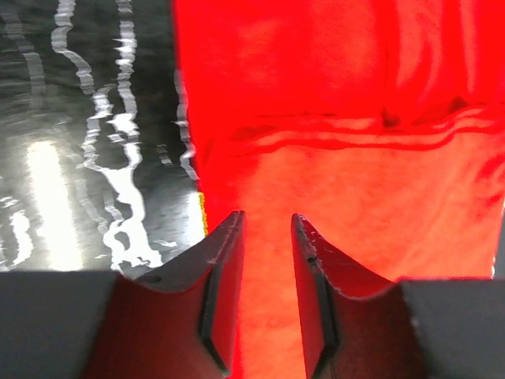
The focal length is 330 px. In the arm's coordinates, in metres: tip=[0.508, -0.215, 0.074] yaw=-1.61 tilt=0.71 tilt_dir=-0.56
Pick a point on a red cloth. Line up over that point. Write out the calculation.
Red cloth: at (352, 95)
Going straight down, the gripper lands at: (237, 193)
Gap right in the image: about 0.073 m
Gap up in the image: about 0.055 m
Image right, in the arm's axes = (cos(yaw), sin(yaw)) = (cos(-1.61), sin(-1.61)) = (-0.039, -0.999)
Image up, in the arm's axes = (-sin(yaw), cos(yaw)) = (0.999, -0.039)
Move = gap right * image right + gap up * image up = 0.073 * (-0.039, -0.999) + 0.055 * (0.999, -0.039) = (0.052, -0.075) m
New position = tip + move = (0.508, -0.215) + (0.052, -0.075) = (0.560, -0.290) m
Distance to move = sqrt(0.052^2 + (-0.075)^2) = 0.091 m
Already lined up (within 0.02 m)? 0.091 >= 0.02, so no
